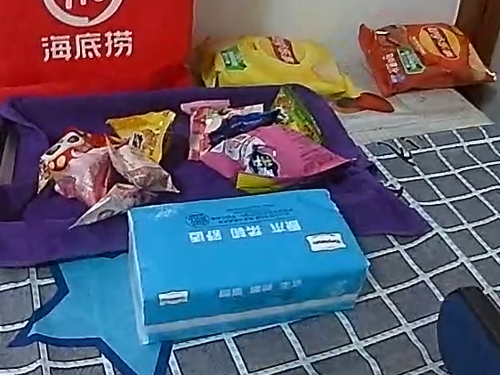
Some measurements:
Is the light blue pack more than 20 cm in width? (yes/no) no
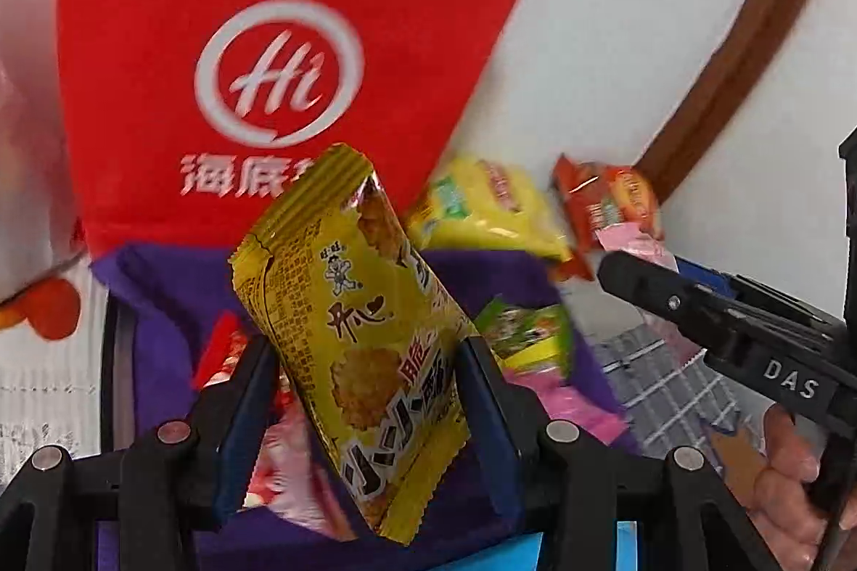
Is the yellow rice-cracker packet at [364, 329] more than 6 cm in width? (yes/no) no
